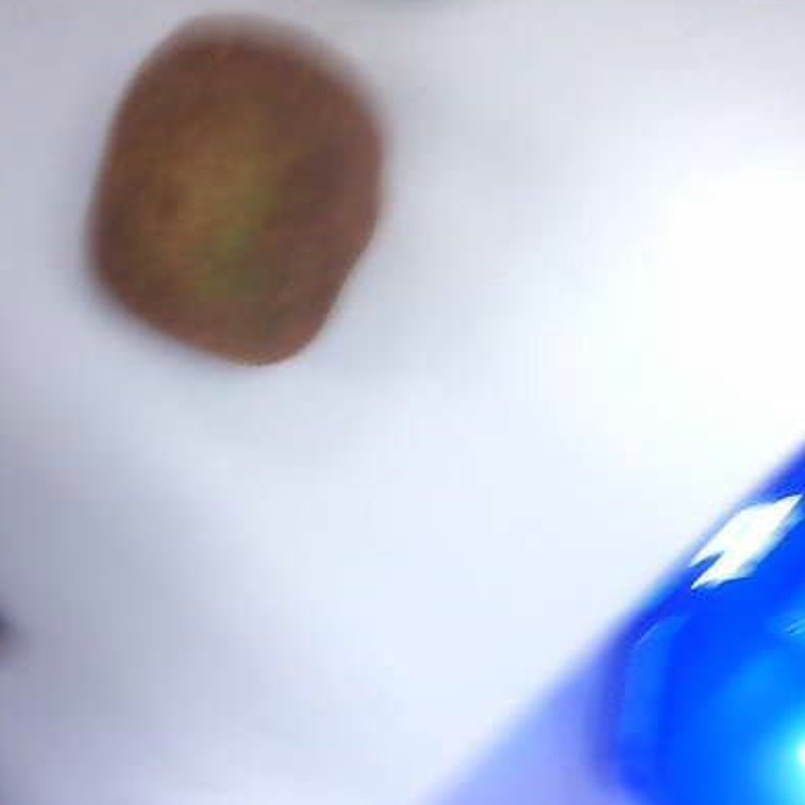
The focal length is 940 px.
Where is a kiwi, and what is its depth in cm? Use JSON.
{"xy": [243, 158], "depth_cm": 18.1}
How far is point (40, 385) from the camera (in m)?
0.237
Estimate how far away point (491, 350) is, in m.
0.236
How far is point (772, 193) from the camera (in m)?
0.233
